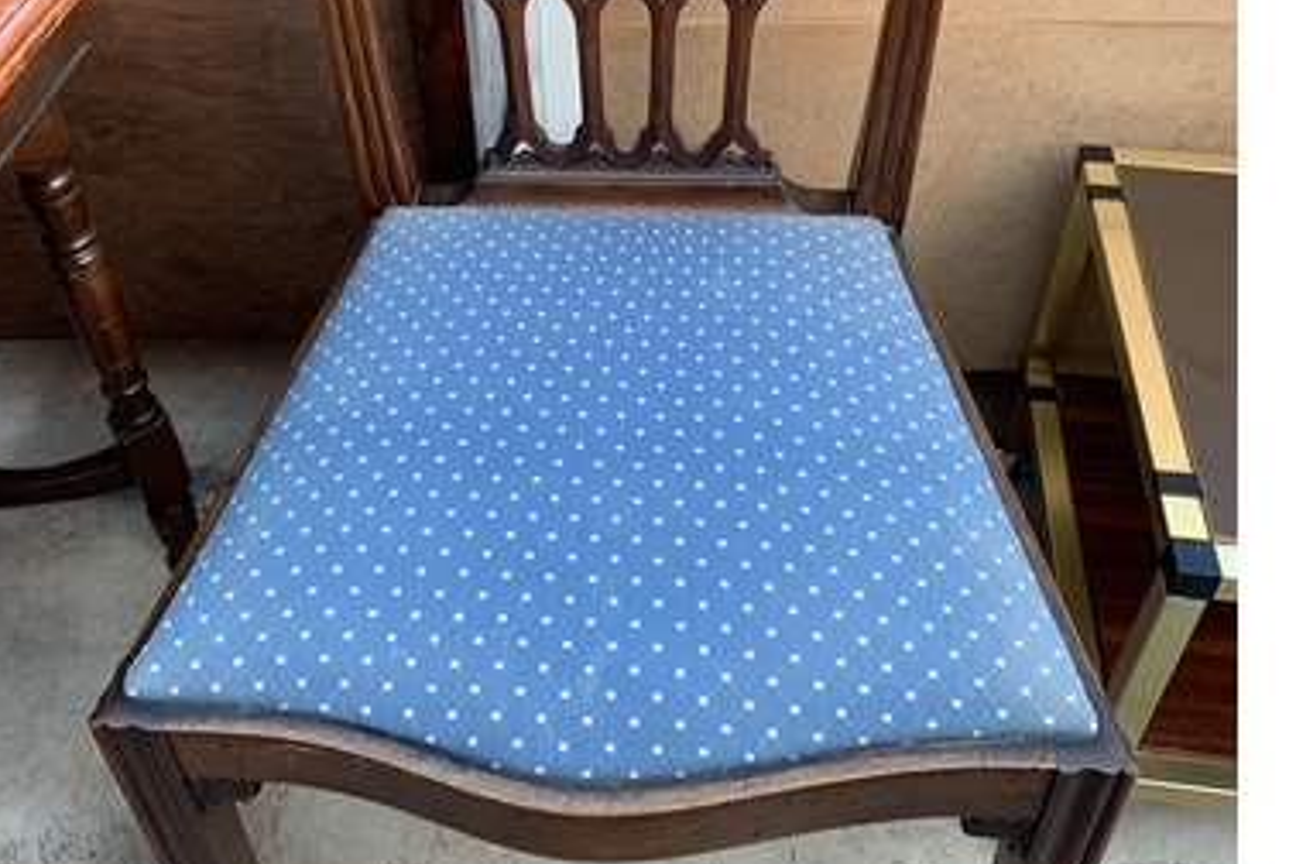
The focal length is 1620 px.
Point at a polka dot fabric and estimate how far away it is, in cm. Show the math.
Location: (622, 509)
Edges: (231, 502), (1013, 529)
Size in the image = sqrt((1013 - 231)**2 + (529 - 502)**2) = 782 px
Physical size ~ 44.5 cm
Distance from the camera = focal length * physical size / size in the image = 1620 * 44.5 / 782 = 92.2 cm
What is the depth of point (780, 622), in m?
0.879
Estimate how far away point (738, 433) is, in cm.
96.3
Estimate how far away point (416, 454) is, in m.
0.959
